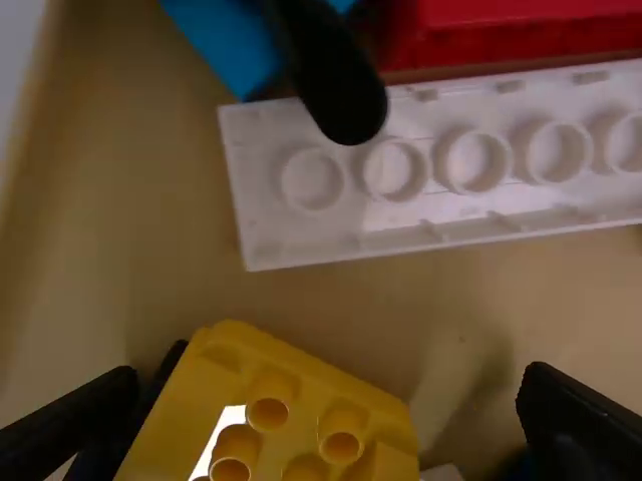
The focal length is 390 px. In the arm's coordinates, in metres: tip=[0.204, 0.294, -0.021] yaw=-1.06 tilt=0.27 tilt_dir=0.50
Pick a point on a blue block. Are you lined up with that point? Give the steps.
Blue block: at (228, 30)
Going straight down, the gripper lands at: (331, 386)
Error right in the image ≈ -0.017 m
Error up in the image ≈ 0.074 m
Image right, in the arm's axes = (cos(yaw), sin(yaw)) = (cos(-1.06), sin(-1.06)) = (0.489, -0.872)
Image up, in the arm's axes = (-sin(yaw), cos(yaw)) = (0.872, 0.489)
Move = error right × image right + error up × image up = -0.017 × (0.489, -0.872) + 0.074 × (0.872, 0.489) = (0.056, 0.051) m
Target = tip + move = (0.204, 0.294) + (0.056, 0.051) = (0.260, 0.345) m
Distance to move = √(0.056² + 0.051²) = 0.076 m
Lined up (within 0.02 m)? 0.076 ≥ 0.02, so no
